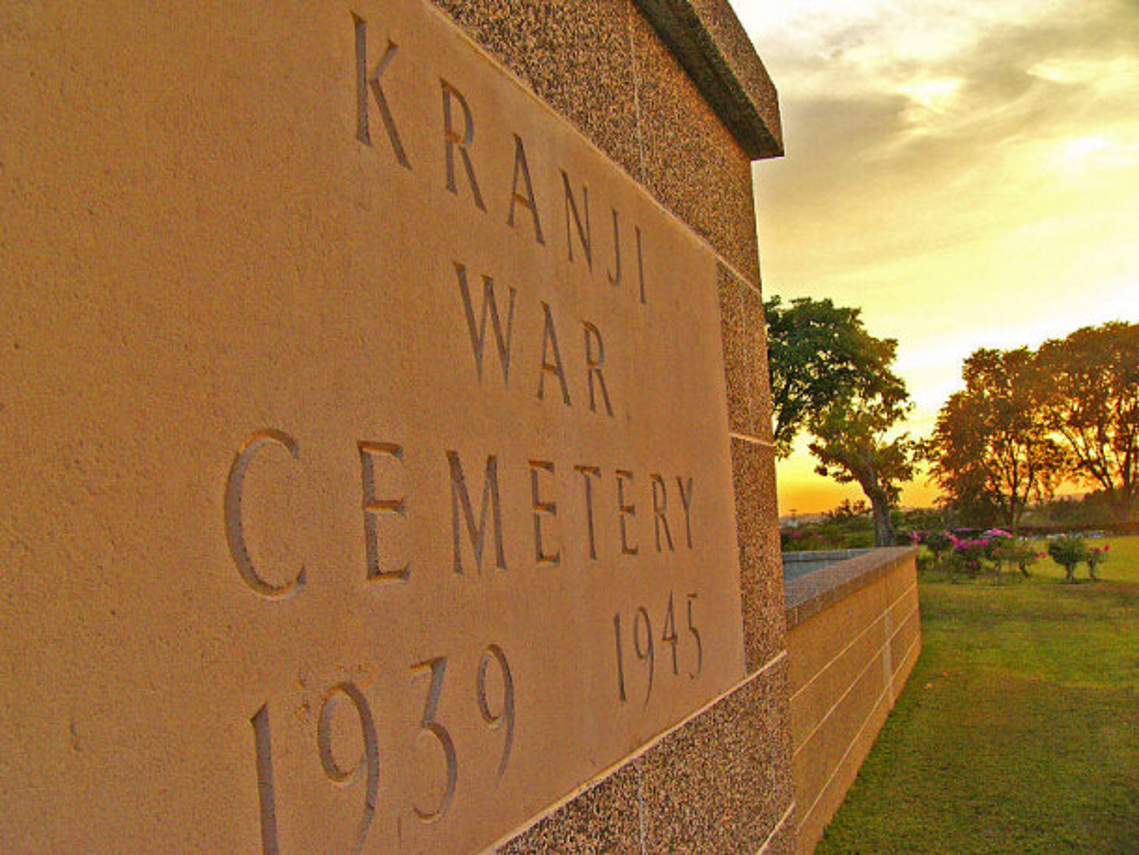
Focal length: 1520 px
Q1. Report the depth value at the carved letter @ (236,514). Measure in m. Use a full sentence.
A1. Relative to the camera, the carved letter @ (236,514) sits at a depth of 1.387 metres.

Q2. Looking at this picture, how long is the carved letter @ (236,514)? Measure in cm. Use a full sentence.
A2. The true length of the carved letter @ (236,514), not its pixel size, is 14.5 centimetres.

